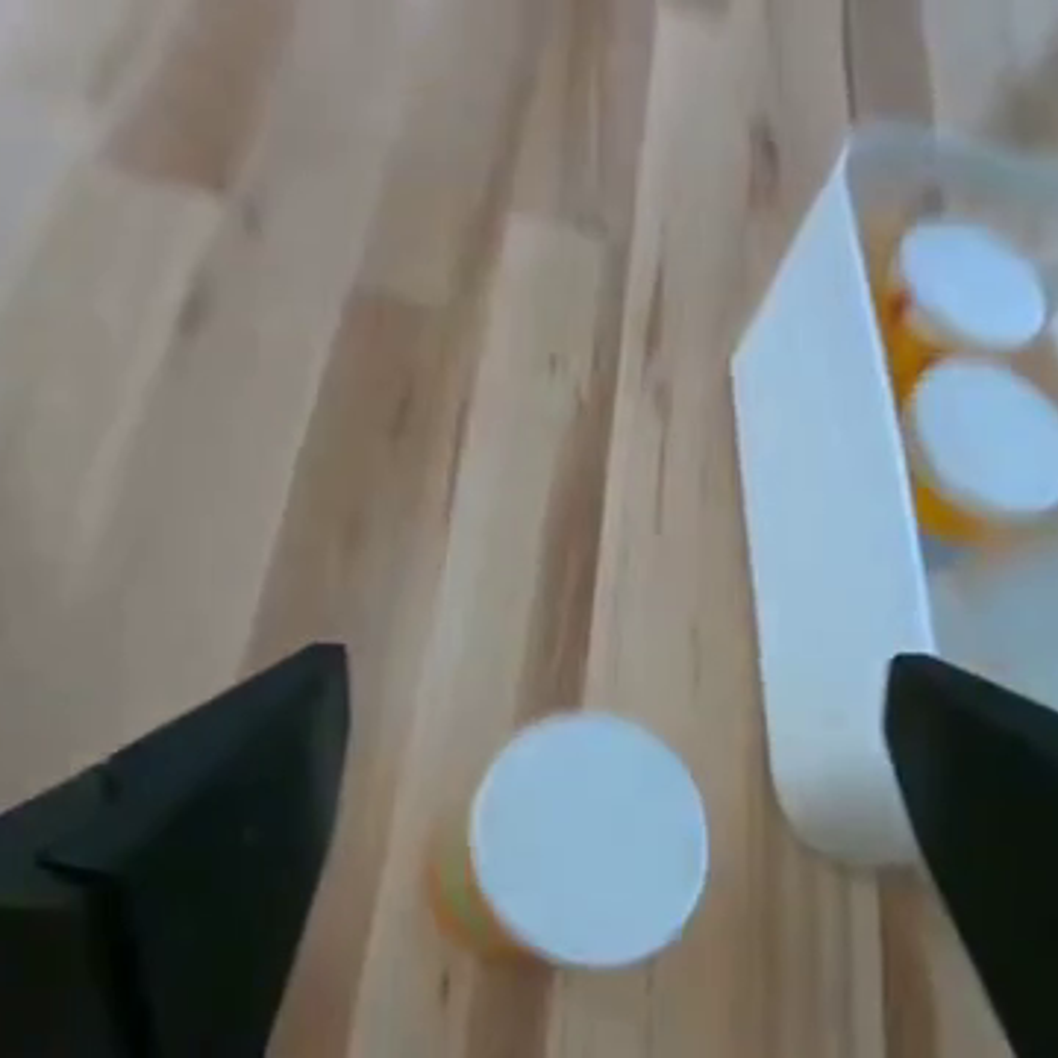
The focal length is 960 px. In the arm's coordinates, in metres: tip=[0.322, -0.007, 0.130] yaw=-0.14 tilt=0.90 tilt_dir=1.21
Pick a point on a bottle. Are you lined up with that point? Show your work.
Bottle: at (586, 839)
Going straight down, the gripper lands at: (493, 845)
Gap right in the picture ≈ 0.018 m
Gap up in the picture ≈ 0.003 m
Picture right, in the arm's axes = (cos(yaw), sin(yaw)) = (cos(-0.14), sin(-0.14)) = (0.990, -0.140)
Picture up, in the arm's axes = (-sin(yaw), cos(yaw)) = (0.140, 0.990)
Move = gap right × picture right + gap up × picture up = 0.018 × (0.990, -0.140) + 0.003 × (0.140, 0.990) = (0.018, 0.000) m
New position = tip + move = (0.322, -0.007) + (0.018, 0.000) = (0.340, -0.007) m
Length of the move = √(0.018² + 0.000²) = 0.018 m
Lined up (within 0.02 m)? 0.018 < 0.02, so yes
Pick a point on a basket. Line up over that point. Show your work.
Basket: at (821, 589)
Going straight down, the gripper lands at: (493, 845)
Gap right in the picture ≈ 0.090 m
Gap up in the picture ≈ 0.073 m
Picture right, in the arm's axes = (cos(yaw), sin(yaw)) = (cos(-0.14), sin(-0.14)) = (0.990, -0.140)
Picture up, in the arm's axes = (-sin(yaw), cos(yaw)) = (0.140, 0.990)
Move = gap right × picture right + gap up × picture up = 0.090 × (0.990, -0.140) + 0.073 × (0.140, 0.990) = (0.099, 0.060) m
New position = tip + move = (0.322, -0.007) + (0.099, 0.060) = (0.421, 0.053) m
Length of the move = √(0.099² + 0.060²) = 0.116 m
Lined up before the move (within 0.02 m)? 0.116 ≥ 0.02, so no
